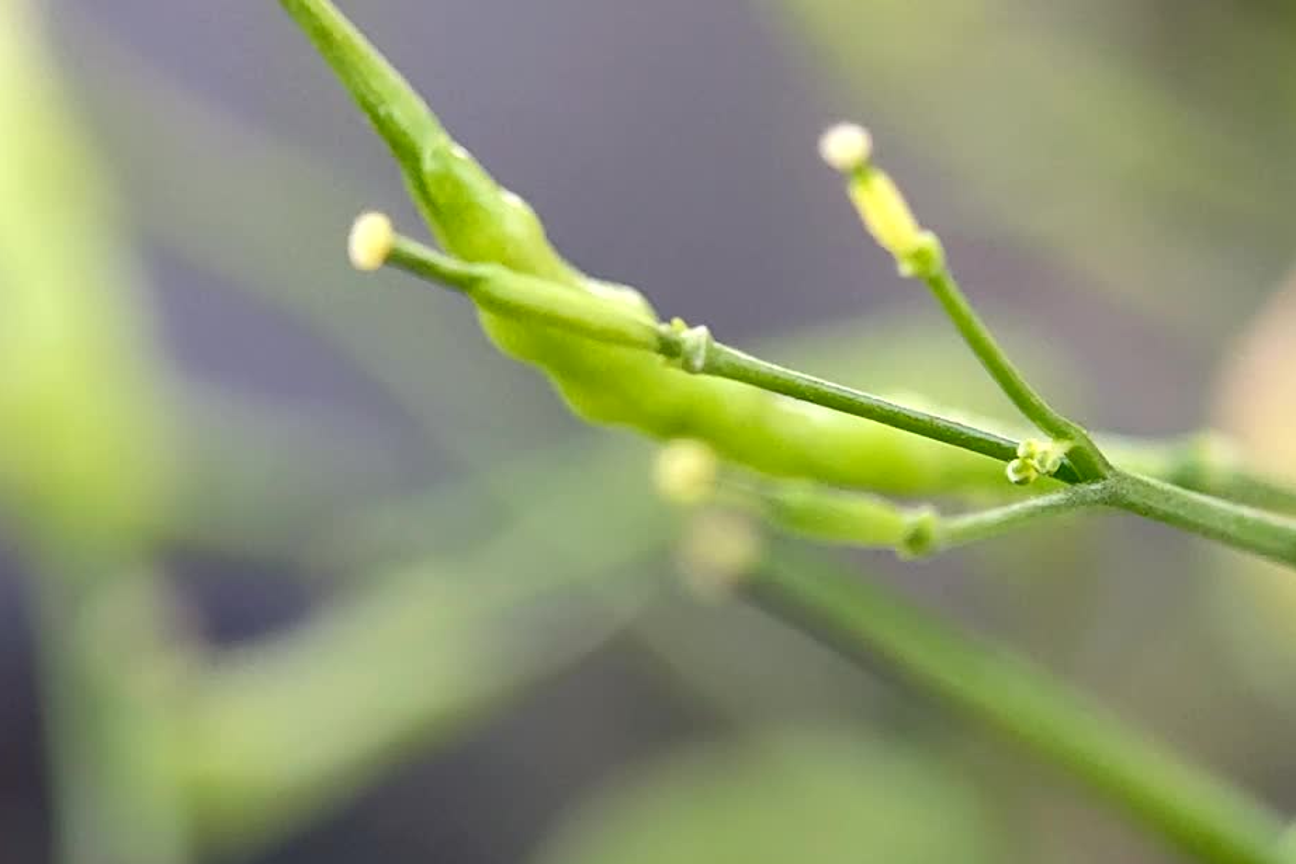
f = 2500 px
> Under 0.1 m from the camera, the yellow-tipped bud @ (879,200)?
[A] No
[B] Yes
B
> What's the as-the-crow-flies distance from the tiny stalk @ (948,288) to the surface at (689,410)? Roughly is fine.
0.01 m
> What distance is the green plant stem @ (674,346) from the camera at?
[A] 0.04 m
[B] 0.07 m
B
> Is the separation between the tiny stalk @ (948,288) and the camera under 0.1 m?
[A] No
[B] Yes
B
